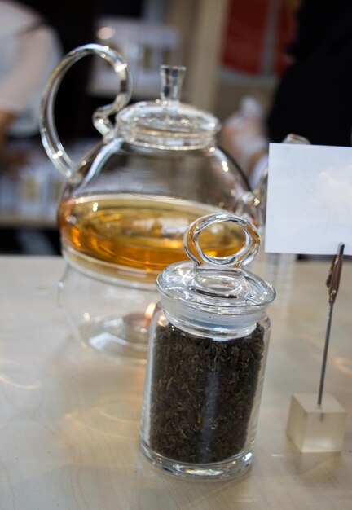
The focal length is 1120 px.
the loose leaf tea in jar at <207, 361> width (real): 7 cm.
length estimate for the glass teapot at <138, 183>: 20 cm.
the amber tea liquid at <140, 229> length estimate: 13 cm.
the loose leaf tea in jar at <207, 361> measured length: 15 cm.
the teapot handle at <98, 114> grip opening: 6 cm.
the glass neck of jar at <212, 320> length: 5 cm.
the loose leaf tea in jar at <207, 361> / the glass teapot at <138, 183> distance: 22 cm.
